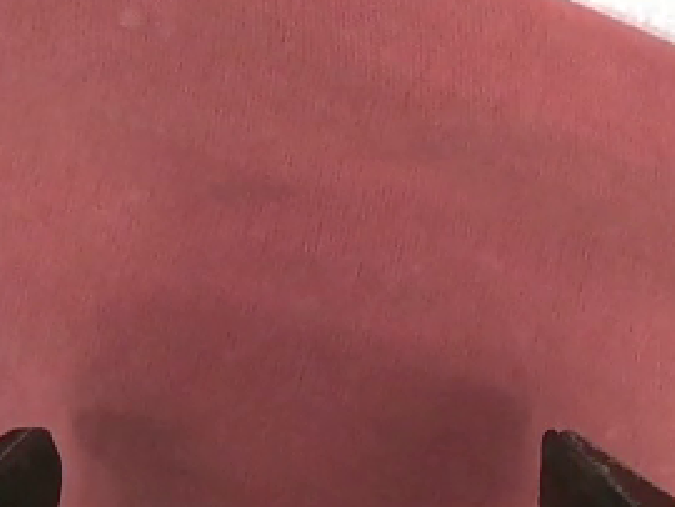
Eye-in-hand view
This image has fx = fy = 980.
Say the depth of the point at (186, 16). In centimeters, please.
About 15.1cm
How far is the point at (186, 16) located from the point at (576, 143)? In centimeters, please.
About 6.4cm
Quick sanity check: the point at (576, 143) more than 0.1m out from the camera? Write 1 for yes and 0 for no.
1
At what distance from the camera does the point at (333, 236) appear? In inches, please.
About 6.2in
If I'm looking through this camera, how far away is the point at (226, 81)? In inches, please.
About 6.1in
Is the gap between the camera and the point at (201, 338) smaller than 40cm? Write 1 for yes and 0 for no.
1
